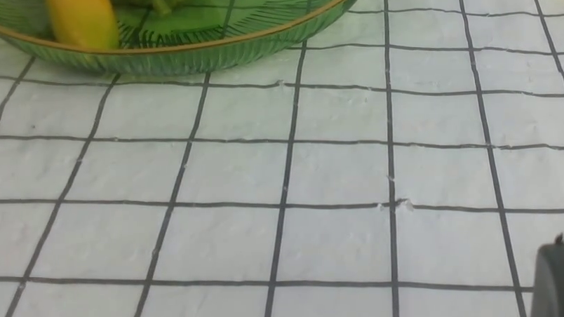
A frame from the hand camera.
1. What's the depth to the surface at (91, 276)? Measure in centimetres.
About 26.5 centimetres
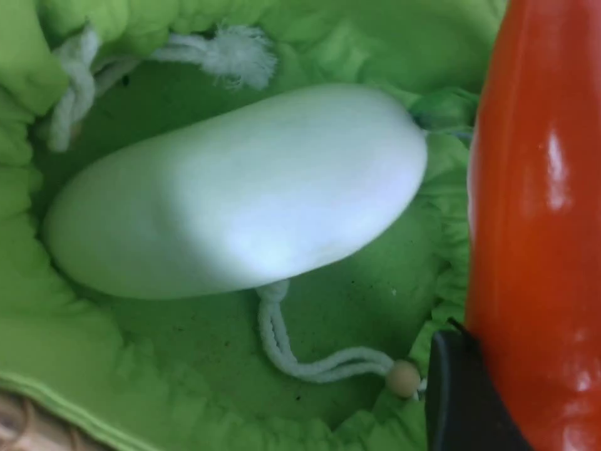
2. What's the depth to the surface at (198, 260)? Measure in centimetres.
About 17.3 centimetres
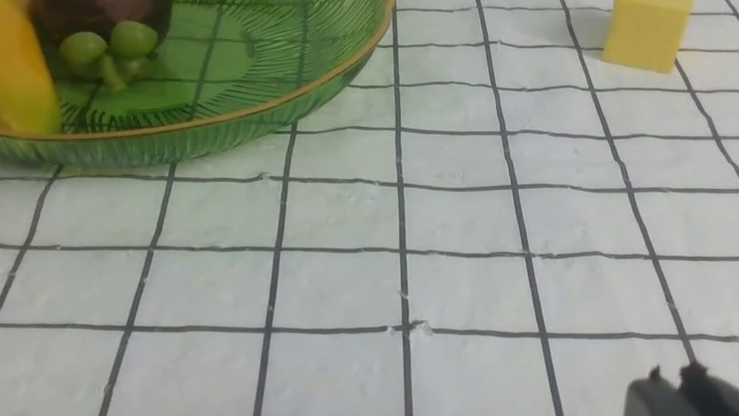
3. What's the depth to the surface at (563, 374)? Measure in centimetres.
About 26.4 centimetres
